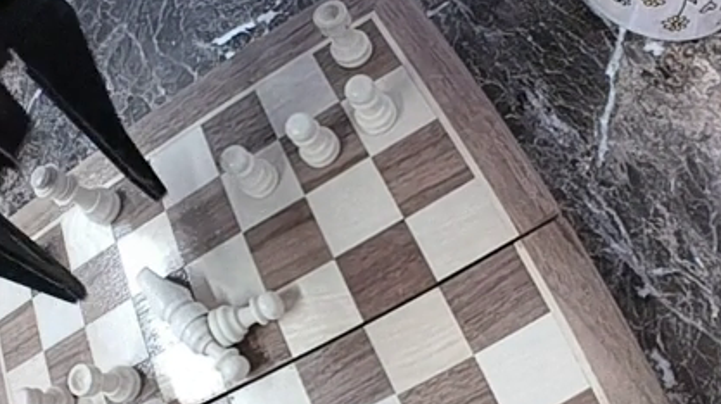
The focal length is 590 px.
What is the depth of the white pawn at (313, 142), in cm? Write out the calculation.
Actual size ~ 2.5 cm
Edges: (289, 118), (333, 162)
Size in pixels = sqrt((333 - 289)**2 + (162 - 118)**2) = 62 px
Depth = focal length * actual size / size in pixels = 590 * 2.5 / 62 = 23.8 cm
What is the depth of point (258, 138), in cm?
25.5
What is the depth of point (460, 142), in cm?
21.9
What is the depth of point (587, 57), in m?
0.23
